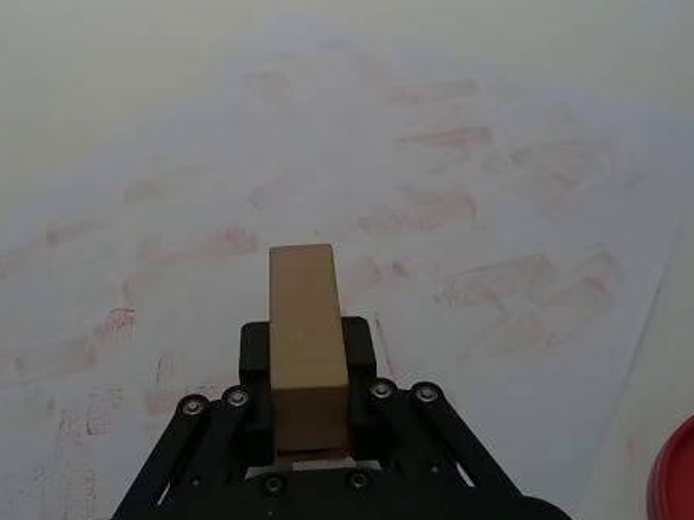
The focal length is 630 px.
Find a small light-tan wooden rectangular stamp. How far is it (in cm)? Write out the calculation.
Position in the image: (306, 307)
Edge pixels: (298, 246), (315, 457)
Apparent span = √((315 − 298)² + (457 − 246)²) = 212 px
Real span ≈ 5.4 cm
Depth = focal length × real span ÷ apparent span = 630 × 5.4 ÷ 212 = 16.0 cm
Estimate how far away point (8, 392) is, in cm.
18.3
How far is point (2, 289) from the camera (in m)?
0.211
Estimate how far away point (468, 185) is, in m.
0.234
